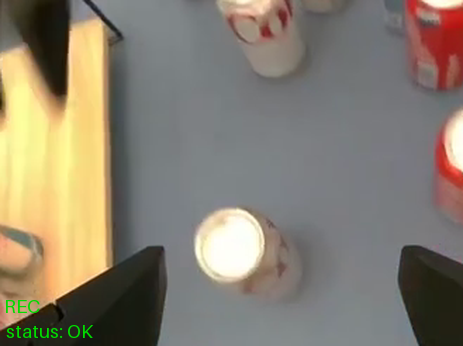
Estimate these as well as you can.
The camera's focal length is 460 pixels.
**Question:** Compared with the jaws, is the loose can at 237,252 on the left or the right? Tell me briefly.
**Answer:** Left, I think.

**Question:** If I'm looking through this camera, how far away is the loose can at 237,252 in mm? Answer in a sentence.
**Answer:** The depth is 318 mm.

